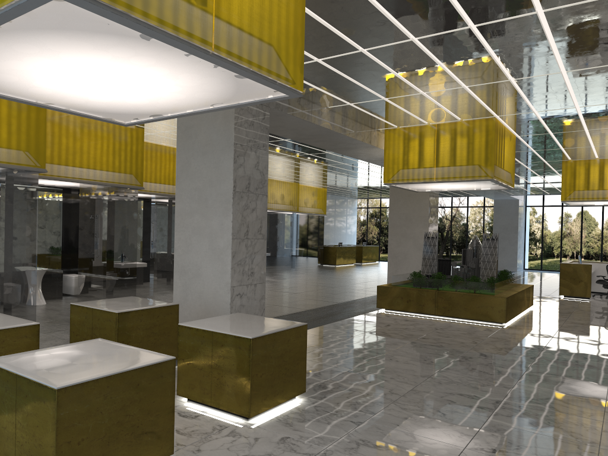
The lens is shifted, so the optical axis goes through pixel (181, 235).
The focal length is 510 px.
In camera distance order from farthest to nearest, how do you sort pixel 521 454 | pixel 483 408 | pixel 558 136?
pixel 558 136
pixel 483 408
pixel 521 454

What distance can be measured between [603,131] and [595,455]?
14.1 metres

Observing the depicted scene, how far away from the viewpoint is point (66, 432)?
442 centimetres

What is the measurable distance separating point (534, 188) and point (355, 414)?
35.3 metres

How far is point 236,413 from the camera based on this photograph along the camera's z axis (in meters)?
6.73

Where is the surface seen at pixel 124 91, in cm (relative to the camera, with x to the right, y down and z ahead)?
(-65, -170, 597)

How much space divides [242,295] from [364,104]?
20.6ft

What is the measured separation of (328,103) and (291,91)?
8011 millimetres

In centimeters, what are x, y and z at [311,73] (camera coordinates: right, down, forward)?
(278, -343, 1074)

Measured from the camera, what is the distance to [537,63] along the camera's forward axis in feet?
32.1

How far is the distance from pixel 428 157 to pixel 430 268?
4358 millimetres

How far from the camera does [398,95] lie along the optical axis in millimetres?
12275

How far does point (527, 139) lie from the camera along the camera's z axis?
56.7 feet

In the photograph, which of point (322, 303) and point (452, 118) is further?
point (322, 303)

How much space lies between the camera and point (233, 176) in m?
10.6

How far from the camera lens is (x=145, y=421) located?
5.15 metres

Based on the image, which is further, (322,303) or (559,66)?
(322,303)

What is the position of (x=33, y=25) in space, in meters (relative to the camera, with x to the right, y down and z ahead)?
(-1.18, -1.69, 4.08)

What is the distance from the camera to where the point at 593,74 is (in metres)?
10.3

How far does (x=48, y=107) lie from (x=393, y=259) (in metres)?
18.8

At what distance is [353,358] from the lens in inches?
406

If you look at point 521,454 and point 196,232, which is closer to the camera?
point 521,454

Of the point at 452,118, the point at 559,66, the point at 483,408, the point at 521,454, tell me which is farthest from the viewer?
the point at 452,118
